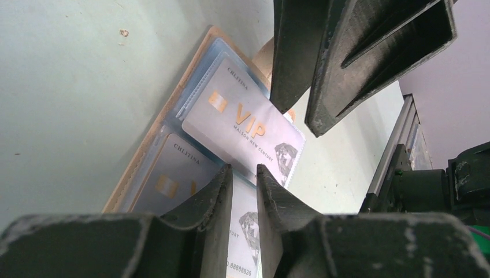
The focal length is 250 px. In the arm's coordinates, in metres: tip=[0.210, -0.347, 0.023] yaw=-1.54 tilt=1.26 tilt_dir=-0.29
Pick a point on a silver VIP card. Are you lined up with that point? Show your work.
Silver VIP card: pixel (235, 123)
Where the gripper would land, going straight down: (240, 169)
Error right in the picture ~ -0.005 m
Error up in the picture ~ 0.028 m
Picture right, in the arm's axes = (cos(yaw), sin(yaw)) = (cos(-1.54), sin(-1.54)) = (0.031, -1.000)
Picture up, in the arm's axes = (-sin(yaw), cos(yaw)) = (1.000, 0.031)
Move = error right * picture right + error up * picture up = -0.005 * (0.031, -1.000) + 0.028 * (1.000, 0.031) = (0.028, 0.006) m
Target = tip + move = (0.210, -0.347) + (0.028, 0.006) = (0.238, -0.341) m
Distance to move = sqrt(0.028**2 + 0.006**2) = 0.029 m
Lined up (within 0.02 m)? 0.029 >= 0.02, so no
